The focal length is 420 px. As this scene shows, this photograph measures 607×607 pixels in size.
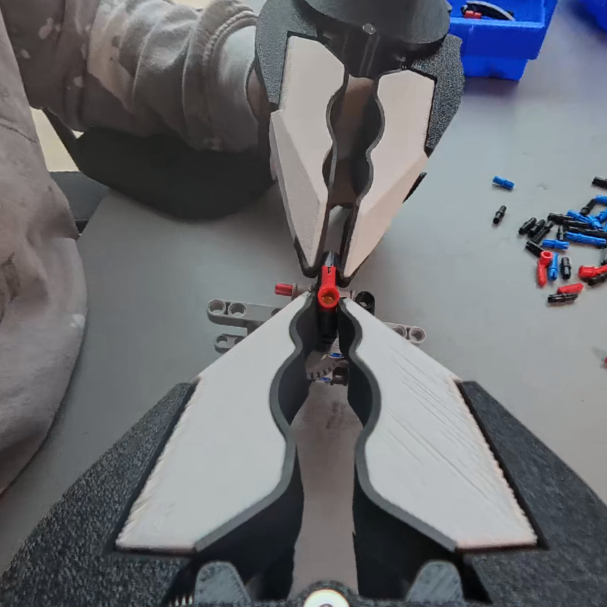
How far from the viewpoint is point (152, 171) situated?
34.8 centimetres

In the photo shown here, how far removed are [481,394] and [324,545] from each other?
4.80 inches

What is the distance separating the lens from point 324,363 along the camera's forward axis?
0.15 m

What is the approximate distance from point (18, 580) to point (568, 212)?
1.117ft

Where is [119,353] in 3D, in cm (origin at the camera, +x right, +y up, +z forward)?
(-10.6, -3.0, 25.3)

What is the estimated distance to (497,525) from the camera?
0.06 meters

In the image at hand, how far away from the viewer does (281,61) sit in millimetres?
180

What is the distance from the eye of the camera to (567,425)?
0.20m

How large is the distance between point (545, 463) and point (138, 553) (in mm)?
69

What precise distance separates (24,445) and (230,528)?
0.20 meters

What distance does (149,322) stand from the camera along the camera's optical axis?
26.7 cm

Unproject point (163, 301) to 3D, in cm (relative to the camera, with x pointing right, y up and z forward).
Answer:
(-8.8, 0.0, 27.8)

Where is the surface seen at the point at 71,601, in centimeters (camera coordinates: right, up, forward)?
(-3.1, -4.0, 5.5)

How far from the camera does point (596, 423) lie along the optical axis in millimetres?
195

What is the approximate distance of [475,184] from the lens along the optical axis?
33.0 centimetres

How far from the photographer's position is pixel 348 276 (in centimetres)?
15.7
